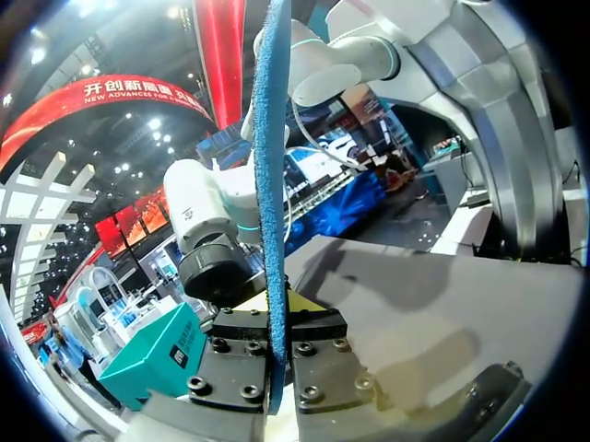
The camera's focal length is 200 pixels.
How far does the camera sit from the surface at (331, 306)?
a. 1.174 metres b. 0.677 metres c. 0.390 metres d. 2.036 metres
c.
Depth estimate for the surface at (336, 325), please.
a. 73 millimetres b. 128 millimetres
a.
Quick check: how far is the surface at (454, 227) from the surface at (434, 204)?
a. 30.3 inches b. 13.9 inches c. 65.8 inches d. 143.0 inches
c.
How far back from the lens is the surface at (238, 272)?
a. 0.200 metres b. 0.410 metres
a.
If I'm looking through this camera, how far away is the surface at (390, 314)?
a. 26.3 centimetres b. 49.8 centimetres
a.
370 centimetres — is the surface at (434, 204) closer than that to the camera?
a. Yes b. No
a.
